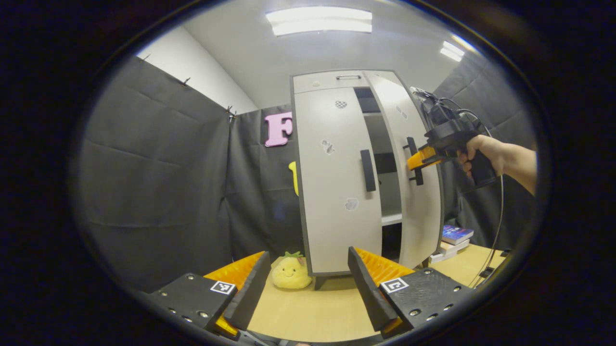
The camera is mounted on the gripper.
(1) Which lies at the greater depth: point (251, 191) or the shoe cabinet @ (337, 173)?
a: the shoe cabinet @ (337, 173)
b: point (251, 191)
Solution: b
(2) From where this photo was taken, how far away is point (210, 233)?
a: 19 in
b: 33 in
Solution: b
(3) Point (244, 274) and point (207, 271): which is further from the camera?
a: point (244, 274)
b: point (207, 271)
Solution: b
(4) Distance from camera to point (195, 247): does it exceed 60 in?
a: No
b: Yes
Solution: a
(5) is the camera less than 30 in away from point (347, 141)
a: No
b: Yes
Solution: b
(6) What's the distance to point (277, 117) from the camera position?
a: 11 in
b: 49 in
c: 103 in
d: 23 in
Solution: b
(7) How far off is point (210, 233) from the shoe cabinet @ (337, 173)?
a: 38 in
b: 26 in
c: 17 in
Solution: a
